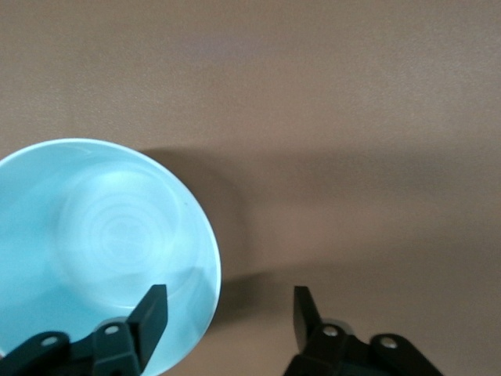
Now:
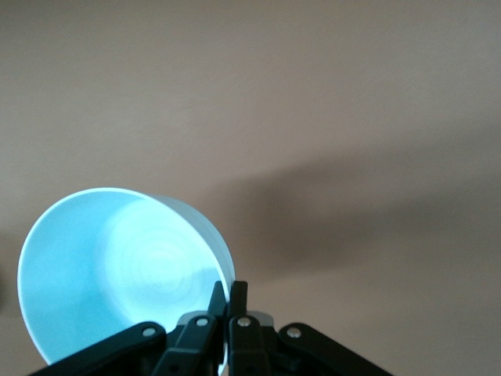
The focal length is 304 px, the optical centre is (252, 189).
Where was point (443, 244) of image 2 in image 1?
[213, 354]
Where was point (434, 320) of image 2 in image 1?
out of view
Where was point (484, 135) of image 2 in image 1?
[282, 172]
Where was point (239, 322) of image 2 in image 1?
on the gripper
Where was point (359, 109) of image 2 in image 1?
[58, 98]
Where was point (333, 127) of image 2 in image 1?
[10, 126]
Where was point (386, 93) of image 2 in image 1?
[106, 74]
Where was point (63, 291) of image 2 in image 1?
out of view
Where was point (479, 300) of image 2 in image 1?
out of view
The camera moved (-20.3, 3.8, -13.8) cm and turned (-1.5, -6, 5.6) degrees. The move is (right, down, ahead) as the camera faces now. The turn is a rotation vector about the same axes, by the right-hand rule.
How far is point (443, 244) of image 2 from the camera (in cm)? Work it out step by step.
Match in image 1: (213, 354)
Lens distortion: small
With the camera's turn undone = (213, 354) rotated by (1.5, 6, -5.6) degrees = (261, 344)
Parallax in x = 261 - 443 = -182 px
Pixels from centre = 261 - 252 = 9 px
Depth = (focal length × move right - pixels from centre × move ahead) / parallax = (304 × (-20.3) - 9 × (-13.8)) / (-182) = (-6171.2 - (-124.2)) / (-182) = -6047 / (-182) = 33.2 cm
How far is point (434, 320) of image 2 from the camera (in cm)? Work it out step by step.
Match in image 1: out of view, so can't triangulate
Depth ≈ 34.6 cm
